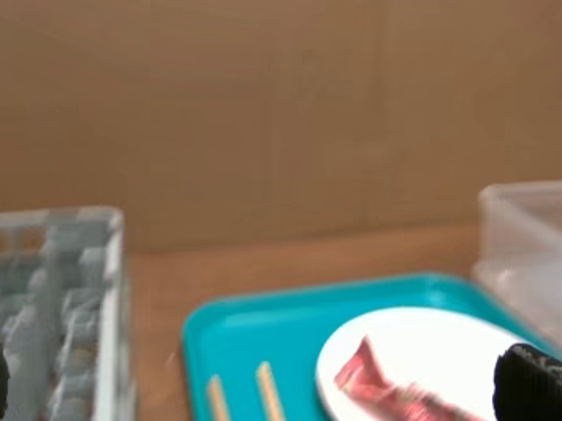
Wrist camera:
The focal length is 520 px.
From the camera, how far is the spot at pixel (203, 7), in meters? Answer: 0.554 m
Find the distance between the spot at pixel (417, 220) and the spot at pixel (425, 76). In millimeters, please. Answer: 201 mm
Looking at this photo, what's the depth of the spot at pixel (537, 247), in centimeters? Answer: 48.3 cm
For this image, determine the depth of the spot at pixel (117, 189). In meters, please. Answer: 0.601 m
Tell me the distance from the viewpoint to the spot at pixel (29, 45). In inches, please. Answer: 20.5 in
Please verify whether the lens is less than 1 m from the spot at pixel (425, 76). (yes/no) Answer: yes
